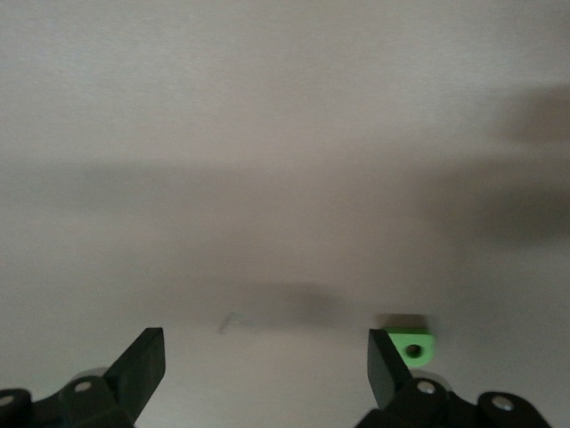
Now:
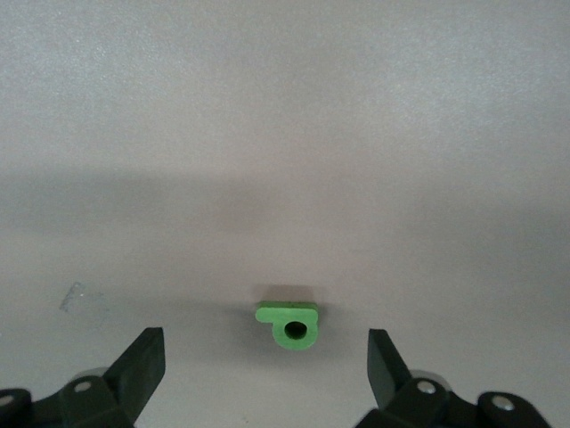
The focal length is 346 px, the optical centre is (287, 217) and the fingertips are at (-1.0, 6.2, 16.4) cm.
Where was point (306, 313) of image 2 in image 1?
[423, 338]
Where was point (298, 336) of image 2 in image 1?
[416, 356]
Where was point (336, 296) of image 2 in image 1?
[446, 323]
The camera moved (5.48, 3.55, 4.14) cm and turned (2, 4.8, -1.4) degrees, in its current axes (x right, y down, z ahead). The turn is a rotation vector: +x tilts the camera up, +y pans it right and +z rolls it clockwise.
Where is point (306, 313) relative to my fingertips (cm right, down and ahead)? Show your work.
Same point in image 1: (423, 338)
Lens distortion: small
With the camera's turn undone = (423, 338) rotated by (-2, -4.8, 1.4) degrees = (389, 351)
Shift in x = 389 − 306 = 83 px
Pixels from centre = 389 − 287 = 102 px
Depth = (focal length × move right − pixels from centre × move ahead) ÷ shift = (346 × 5.48 − 102 × 4.14) ÷ 83 = (1896.08 − 422.28) ÷ 83 = 1473.8 ÷ 83 = 17.8 cm
Right of the camera = (x − centre x) × depth ÷ focal length = (306 − 287) × 17.8 ÷ 346 = 1.0 cm
Down from the camera = (y − centre y) × depth ÷ focal length = (313 − 217) × 17.8 ÷ 346 = 4.9 cm
Offset = (right, down, depth) − fingertips = (1.0, 4.9, 17.8) − (-1.0, 6.2, 16.4) = (2.0, -1.3, 1.4) cm
If I closed now, would that point be between the fingertips? maybe
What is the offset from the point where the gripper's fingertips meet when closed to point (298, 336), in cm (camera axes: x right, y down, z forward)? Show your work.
Same point in image 1: (416, 356)
Lens distortion: small
With the camera's turn undone = (416, 356) rotated by (-2, -4.8, 1.4) degrees = (382, 369)
Shift in x = 382 − 298 = 84 px
Pixels from centre = 382 − 287 = 95 px
Depth = (focal length × move right − pixels from centre × move ahead) ÷ shift = (346 × 5.48 − 95 × 4.14) ÷ 84 = (1896.08 − 393.3) ÷ 84 = 1502.78 ÷ 84 = 17.9 cm
Right of the camera = (x − centre x) × depth ÷ focal length = (298 − 287) × 17.9 ÷ 346 = 0.6 cm
Down from the camera = (y − centre y) × depth ÷ focal length = (336 − 217) × 17.9 ÷ 346 = 6.2 cm
Offset = (right, down, depth) − fingertips = (0.6, 6.2, 17.9) − (-1.0, 6.2, 16.4) = (1.6, 0.0, 1.5) cm
If I closed now, would that point be between the fingertips? no
